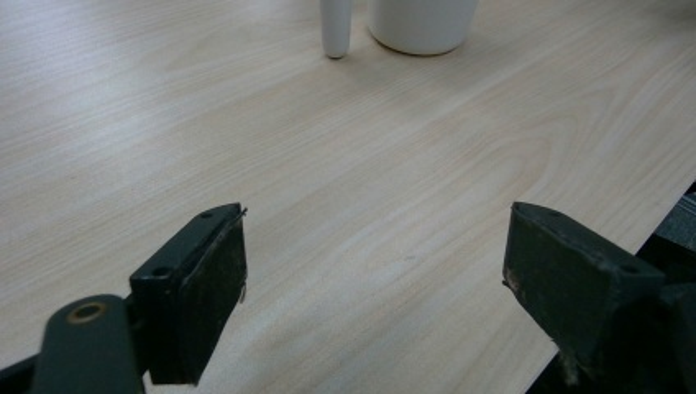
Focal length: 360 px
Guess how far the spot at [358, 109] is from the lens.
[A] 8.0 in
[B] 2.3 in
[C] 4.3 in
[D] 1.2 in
[A]
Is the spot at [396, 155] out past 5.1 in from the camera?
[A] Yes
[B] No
[A]
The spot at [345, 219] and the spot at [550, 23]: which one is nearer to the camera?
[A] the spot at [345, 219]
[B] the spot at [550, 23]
[A]
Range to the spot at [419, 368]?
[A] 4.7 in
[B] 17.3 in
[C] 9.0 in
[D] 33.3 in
[A]
